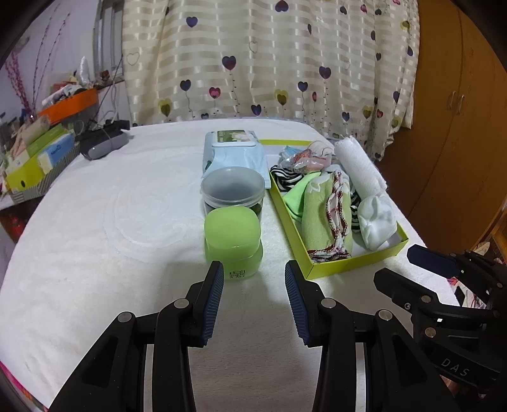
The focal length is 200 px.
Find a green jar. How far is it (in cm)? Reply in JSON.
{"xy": [233, 242], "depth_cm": 15.1}
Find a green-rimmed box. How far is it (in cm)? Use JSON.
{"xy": [312, 271], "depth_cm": 17.4}
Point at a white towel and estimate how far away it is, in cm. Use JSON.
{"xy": [368, 182], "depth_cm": 22.0}
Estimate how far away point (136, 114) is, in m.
0.535
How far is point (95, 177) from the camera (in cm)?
31.3
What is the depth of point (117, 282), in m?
0.168
